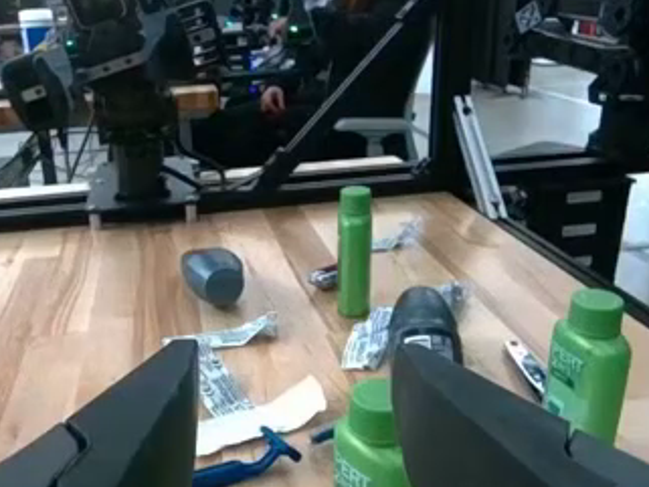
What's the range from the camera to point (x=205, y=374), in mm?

Somewhere near 370 mm.

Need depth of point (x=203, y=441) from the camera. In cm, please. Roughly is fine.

Depth: 32 cm.

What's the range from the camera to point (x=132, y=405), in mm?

The camera is 77 mm from point (x=132, y=405).

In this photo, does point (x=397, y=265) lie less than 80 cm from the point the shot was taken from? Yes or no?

yes

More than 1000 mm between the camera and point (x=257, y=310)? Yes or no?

no

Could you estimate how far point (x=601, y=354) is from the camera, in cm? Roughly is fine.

That's 30 cm.

